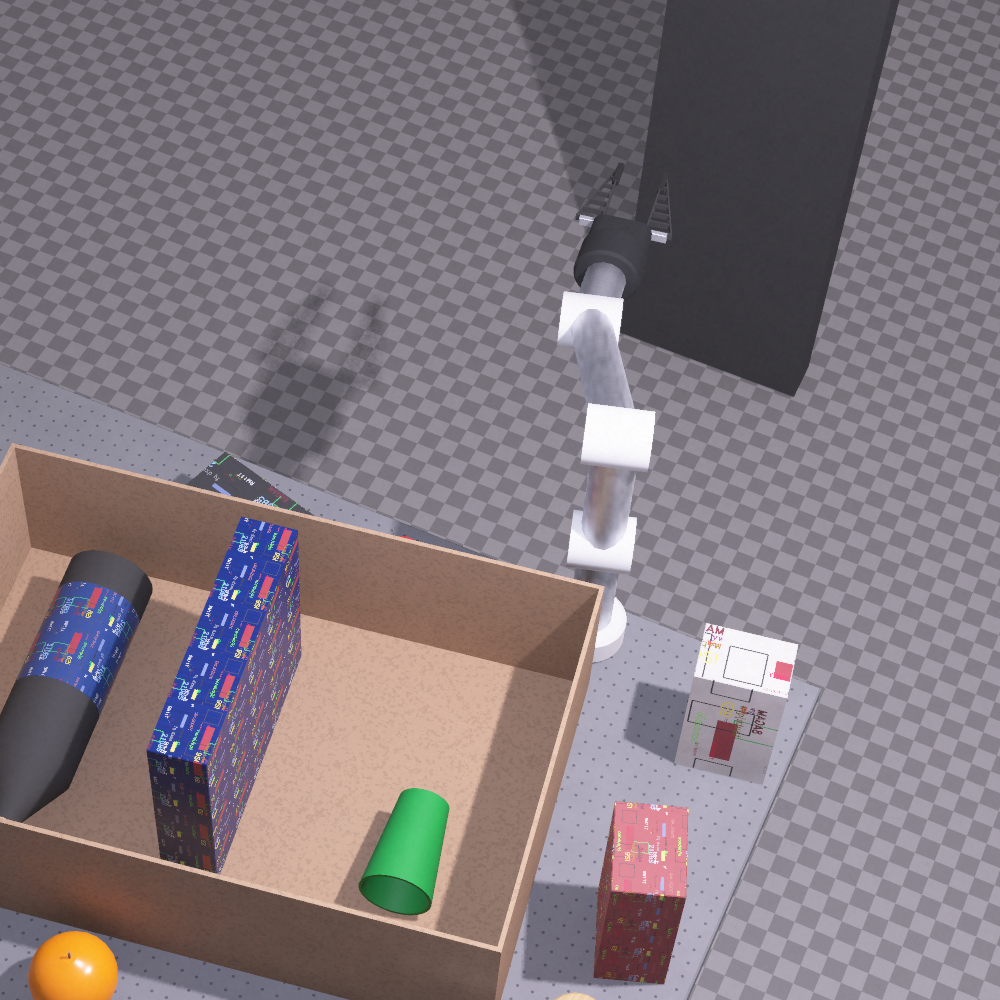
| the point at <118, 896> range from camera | 2.1 metres |
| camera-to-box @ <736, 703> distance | 2.3 metres |
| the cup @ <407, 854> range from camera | 2.2 metres |
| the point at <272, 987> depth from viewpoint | 2.2 metres |
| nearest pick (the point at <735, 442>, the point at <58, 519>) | The point at <58, 519> |
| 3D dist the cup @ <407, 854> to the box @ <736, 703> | 0.3 metres |
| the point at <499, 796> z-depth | 2.3 metres |
